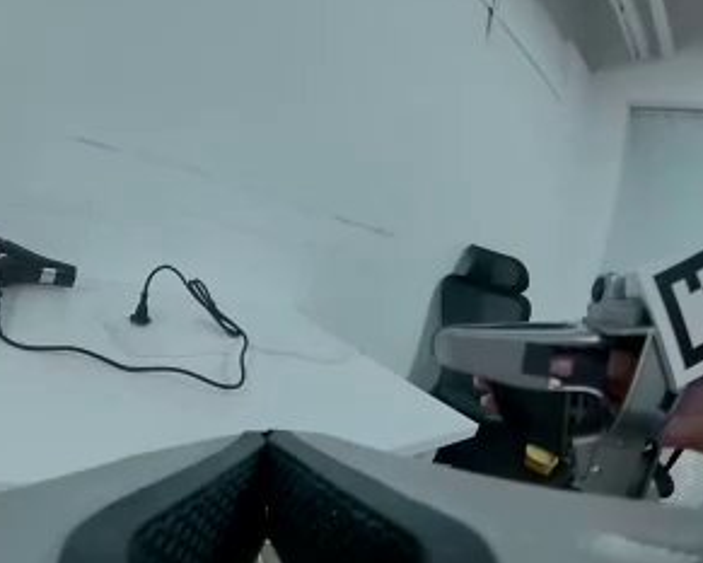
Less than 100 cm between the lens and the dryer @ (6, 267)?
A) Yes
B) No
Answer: A
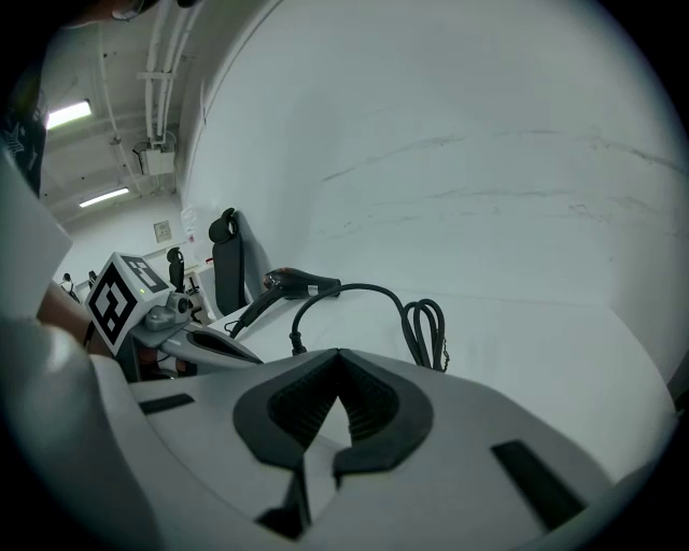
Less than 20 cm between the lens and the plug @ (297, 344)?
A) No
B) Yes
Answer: B
